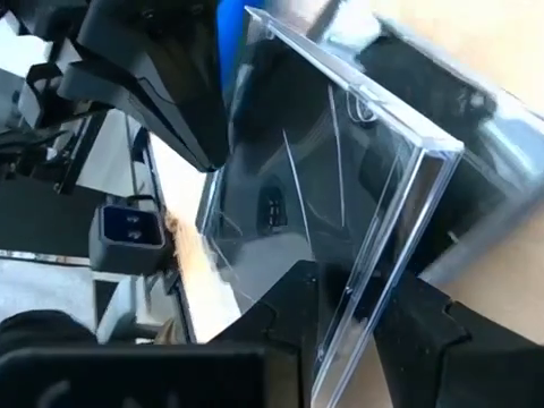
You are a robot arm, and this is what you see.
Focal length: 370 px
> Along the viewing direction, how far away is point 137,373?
3.7 centimetres
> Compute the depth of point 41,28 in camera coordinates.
17.4 centimetres
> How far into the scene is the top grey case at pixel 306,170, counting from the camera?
12.5 centimetres
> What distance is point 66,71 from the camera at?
16.9 centimetres
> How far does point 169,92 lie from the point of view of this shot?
15.5 centimetres
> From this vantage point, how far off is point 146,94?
16.6 centimetres
